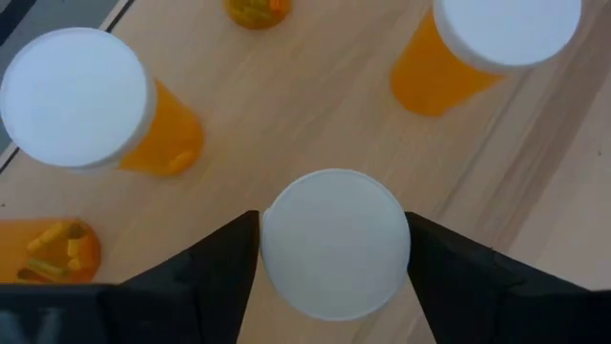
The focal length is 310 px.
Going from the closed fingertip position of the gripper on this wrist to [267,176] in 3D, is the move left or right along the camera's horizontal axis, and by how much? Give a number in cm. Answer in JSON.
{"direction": "left", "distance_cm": 3.0}

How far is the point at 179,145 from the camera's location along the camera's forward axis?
13.9 centimetres

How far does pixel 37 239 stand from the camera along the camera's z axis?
134mm

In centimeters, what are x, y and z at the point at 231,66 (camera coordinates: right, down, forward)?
(-4.0, -5.7, 16.2)

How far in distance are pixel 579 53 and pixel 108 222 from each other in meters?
0.314

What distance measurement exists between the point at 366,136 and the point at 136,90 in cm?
10.6

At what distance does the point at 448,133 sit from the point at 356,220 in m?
0.148

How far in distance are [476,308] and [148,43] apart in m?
0.182

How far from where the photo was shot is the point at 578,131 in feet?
0.685

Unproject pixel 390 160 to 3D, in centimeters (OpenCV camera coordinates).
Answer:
(4.3, -0.8, 16.0)

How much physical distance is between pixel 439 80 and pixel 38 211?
7.83 inches

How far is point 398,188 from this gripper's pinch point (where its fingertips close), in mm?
63

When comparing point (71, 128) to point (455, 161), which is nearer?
point (71, 128)

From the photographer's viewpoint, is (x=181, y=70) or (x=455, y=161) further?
(x=455, y=161)

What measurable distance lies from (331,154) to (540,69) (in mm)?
170

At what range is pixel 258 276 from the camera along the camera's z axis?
0.155 meters

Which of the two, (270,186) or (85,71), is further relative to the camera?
(270,186)

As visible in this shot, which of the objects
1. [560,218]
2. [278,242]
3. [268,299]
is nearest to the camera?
[278,242]

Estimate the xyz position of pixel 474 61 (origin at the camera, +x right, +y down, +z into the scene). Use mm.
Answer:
(54, -36, 98)

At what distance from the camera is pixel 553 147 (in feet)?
0.681

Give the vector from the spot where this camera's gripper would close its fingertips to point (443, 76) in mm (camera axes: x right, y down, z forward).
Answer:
(43, -57, 9)

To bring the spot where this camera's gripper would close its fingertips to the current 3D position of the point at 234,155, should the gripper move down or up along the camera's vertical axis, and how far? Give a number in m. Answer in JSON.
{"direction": "up", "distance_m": 0.029}

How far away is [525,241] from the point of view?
202 mm

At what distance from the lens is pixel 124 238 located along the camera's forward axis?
154 millimetres

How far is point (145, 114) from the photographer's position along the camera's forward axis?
9.6cm

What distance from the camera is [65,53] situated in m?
0.094

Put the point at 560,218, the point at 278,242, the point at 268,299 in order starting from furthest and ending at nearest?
1. the point at 560,218
2. the point at 268,299
3. the point at 278,242
